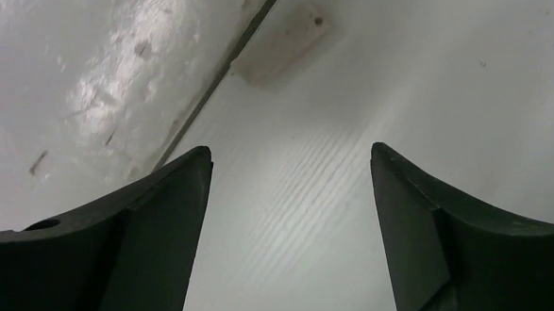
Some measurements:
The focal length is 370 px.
The axial distance from the jaws to the small whitish block at (x=267, y=56) is 3 inches.
